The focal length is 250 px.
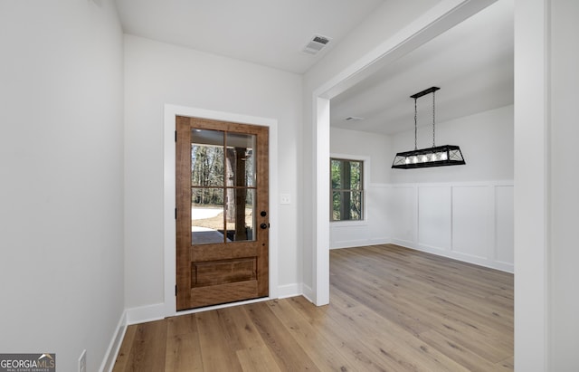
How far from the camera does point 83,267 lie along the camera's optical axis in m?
1.38

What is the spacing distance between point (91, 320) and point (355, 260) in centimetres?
432

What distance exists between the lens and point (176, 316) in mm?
2564

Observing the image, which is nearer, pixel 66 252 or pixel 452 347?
pixel 66 252

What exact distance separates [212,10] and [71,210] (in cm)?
193

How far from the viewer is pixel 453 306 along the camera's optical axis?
290cm

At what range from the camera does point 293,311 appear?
271 cm

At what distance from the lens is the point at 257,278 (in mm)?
2977

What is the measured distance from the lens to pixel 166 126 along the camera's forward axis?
8.45 ft

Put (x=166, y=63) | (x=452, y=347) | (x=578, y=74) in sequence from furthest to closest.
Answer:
1. (x=166, y=63)
2. (x=452, y=347)
3. (x=578, y=74)

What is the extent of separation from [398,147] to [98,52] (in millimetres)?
6283

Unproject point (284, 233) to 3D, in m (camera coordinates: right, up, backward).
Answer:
(-0.06, -0.61, -3.13)

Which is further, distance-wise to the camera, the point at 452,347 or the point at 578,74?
the point at 452,347

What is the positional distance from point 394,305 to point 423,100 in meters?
3.20

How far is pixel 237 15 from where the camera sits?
2207 millimetres

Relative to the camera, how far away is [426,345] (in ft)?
7.01

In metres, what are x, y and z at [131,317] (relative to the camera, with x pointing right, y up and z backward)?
(-1.56, -1.29, -2.42)

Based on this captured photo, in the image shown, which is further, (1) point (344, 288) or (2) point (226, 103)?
(1) point (344, 288)

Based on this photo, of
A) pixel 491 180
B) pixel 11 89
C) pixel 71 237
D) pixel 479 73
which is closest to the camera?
pixel 11 89

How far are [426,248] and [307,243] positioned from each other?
3905 mm

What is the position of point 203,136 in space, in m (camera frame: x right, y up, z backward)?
(-0.97, 0.56, -2.77)

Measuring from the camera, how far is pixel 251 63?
2988 millimetres

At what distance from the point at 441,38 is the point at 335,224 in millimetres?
4237
